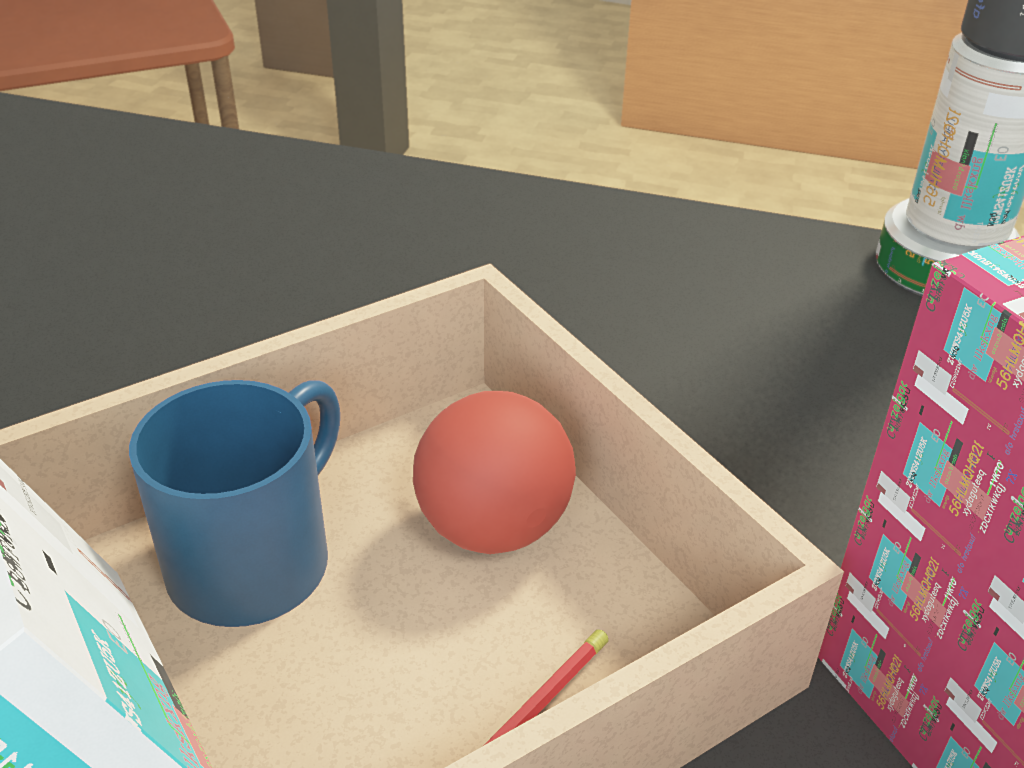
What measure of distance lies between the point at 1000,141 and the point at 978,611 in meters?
0.36

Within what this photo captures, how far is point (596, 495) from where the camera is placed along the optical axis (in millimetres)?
564

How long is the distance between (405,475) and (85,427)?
0.521ft

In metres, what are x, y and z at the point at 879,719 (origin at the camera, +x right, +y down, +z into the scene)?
(0.154, 0.140, 0.461)

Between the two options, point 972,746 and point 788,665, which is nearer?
point 972,746

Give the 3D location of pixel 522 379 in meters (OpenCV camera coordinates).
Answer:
(0.006, -0.002, 0.591)

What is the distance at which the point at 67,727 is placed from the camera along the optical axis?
0.31m

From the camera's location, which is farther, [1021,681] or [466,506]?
[466,506]

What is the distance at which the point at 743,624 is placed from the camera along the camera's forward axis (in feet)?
1.35

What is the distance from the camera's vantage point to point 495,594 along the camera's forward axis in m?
0.51

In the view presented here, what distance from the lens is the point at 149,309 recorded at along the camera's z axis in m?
0.69

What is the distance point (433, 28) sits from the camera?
9.729ft

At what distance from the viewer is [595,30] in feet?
9.75

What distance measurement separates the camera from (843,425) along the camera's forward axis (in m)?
0.61

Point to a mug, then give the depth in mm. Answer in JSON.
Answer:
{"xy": [243, 530], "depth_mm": 460}

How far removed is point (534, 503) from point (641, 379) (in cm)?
17.4

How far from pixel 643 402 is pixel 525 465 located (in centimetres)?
6.6

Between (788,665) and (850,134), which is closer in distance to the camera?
(788,665)
